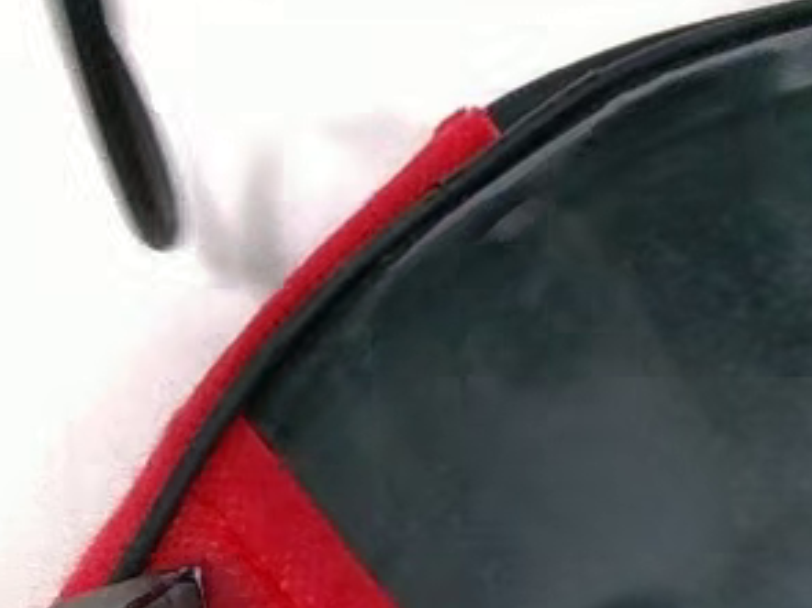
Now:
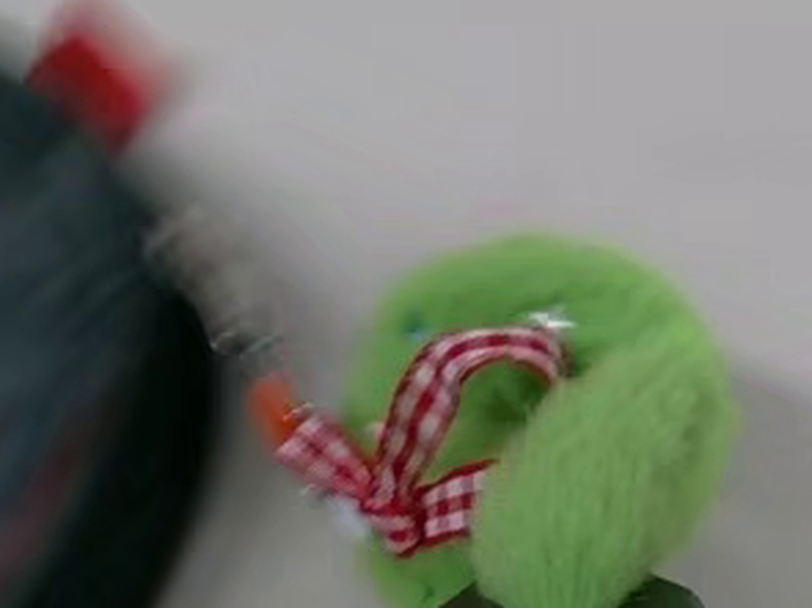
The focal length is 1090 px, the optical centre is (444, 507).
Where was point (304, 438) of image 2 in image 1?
out of view
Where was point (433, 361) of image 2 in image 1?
out of view
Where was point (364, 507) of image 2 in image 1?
out of view
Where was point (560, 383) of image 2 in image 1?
out of view
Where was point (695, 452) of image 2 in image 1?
out of view
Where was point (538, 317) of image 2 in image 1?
out of view
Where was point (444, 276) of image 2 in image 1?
out of view
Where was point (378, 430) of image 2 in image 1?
out of view
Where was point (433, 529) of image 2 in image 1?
out of view
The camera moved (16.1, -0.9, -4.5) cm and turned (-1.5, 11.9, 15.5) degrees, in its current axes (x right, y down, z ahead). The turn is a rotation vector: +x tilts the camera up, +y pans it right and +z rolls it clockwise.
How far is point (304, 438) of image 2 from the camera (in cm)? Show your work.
In image 1: out of view, so can't triangulate
Depth ≈ 11.3 cm
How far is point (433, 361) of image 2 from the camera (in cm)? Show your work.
In image 1: out of view, so can't triangulate
Depth ≈ 10.5 cm
